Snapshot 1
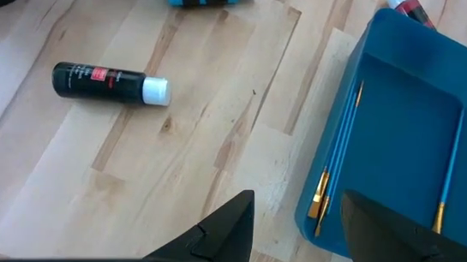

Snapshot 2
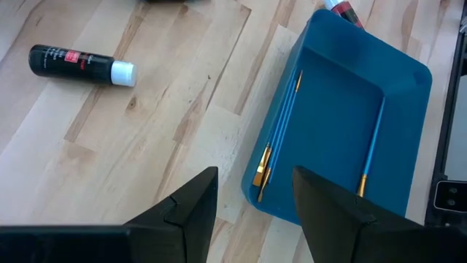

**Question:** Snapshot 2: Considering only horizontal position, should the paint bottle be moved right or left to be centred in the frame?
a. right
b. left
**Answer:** a

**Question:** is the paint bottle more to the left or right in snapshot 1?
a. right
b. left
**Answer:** b

